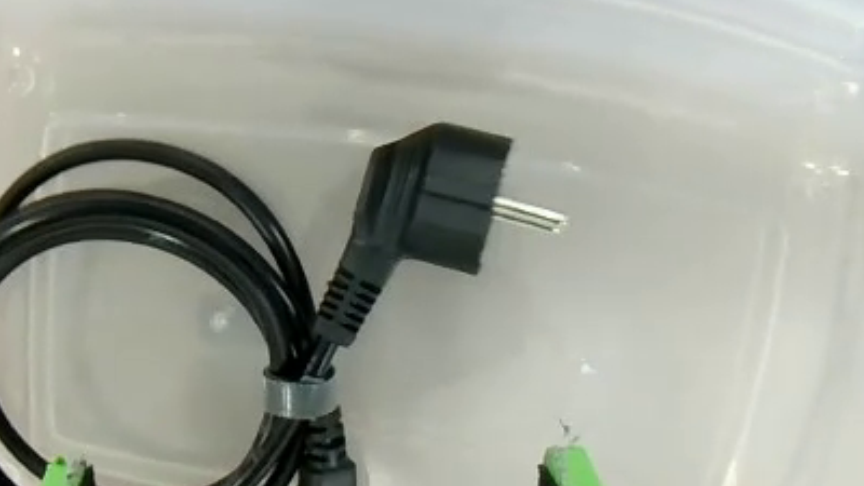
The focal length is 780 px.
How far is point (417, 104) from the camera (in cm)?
22.1
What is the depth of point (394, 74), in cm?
21.5
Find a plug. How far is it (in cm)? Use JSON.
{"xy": [430, 201], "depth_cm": 19.3}
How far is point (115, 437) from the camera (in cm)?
25.3
